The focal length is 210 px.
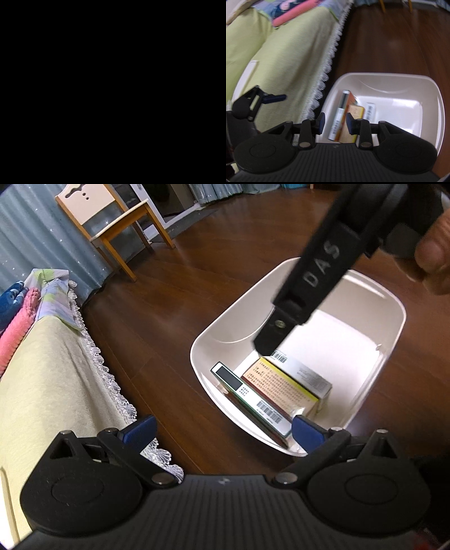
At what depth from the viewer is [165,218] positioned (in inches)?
74.03

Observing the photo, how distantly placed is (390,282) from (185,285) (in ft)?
2.977

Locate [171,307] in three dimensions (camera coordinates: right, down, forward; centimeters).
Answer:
(-24.8, -27.1, 88.4)

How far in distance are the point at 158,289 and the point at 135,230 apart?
88.7 cm

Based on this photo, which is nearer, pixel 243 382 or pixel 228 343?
pixel 243 382

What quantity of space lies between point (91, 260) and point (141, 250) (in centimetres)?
45.2

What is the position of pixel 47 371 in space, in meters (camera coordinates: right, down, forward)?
(-0.323, 0.005, 0.273)

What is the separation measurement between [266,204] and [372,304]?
1496 millimetres

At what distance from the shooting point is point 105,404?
412 millimetres

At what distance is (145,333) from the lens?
862 millimetres

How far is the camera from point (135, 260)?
1432 millimetres

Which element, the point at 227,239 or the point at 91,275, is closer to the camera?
the point at 227,239

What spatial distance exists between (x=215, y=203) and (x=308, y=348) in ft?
6.726

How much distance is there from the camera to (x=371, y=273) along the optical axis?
0.614 metres

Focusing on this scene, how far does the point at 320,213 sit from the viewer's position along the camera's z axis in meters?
0.952

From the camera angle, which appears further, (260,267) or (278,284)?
(260,267)

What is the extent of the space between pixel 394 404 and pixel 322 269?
1.682 ft

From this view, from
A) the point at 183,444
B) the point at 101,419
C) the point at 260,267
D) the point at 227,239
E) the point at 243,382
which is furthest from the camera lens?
the point at 227,239

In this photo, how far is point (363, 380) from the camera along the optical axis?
0.302 meters

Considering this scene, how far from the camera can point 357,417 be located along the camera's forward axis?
0.427 m

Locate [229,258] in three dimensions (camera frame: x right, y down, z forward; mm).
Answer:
(10, -546, 941)

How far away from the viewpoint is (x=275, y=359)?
0.976 ft

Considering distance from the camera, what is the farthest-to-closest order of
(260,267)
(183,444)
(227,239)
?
1. (227,239)
2. (260,267)
3. (183,444)
